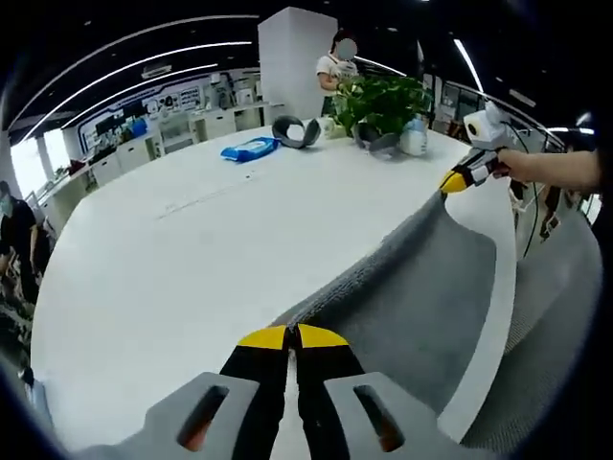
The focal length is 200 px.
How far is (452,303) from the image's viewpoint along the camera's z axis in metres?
0.178

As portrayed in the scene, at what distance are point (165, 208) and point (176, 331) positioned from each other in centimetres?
30.2

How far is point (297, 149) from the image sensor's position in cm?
62.8

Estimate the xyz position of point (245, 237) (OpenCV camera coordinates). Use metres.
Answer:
(-0.080, 0.006, 0.298)

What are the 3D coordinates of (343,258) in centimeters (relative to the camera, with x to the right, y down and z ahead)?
(5.8, 3.3, 26.1)

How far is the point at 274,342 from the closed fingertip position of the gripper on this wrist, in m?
0.041

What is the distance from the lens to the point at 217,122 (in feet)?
7.267

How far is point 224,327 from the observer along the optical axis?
187mm

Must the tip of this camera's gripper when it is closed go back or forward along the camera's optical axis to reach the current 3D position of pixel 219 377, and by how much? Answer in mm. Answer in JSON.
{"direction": "back", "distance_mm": 69}

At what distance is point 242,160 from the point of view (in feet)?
1.802

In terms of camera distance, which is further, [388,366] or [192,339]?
[192,339]

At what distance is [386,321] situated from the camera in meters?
0.173

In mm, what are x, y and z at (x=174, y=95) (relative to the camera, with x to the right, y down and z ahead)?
(-3459, -3831, 3854)

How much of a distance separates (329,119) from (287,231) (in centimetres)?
59.7

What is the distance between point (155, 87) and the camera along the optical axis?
338.2cm

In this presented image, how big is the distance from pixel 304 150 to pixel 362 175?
237mm

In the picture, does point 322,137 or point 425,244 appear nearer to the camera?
point 425,244

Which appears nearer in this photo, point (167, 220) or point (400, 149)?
point (167, 220)

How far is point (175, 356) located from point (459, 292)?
0.336 meters

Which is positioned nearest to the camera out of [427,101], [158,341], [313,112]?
[158,341]

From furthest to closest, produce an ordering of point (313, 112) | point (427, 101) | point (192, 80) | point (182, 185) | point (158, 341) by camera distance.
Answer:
point (192, 80), point (313, 112), point (427, 101), point (182, 185), point (158, 341)

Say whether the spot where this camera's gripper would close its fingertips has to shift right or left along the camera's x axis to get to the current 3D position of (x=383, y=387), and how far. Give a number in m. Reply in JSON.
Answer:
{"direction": "right", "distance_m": 0.031}

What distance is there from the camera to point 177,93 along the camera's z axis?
3.864m

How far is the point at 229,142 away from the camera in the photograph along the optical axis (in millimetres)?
763

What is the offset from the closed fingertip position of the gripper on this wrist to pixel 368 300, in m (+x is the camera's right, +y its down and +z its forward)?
(0.073, 0.018, 0.065)

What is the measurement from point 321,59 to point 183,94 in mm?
5029

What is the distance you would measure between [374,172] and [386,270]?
342 millimetres
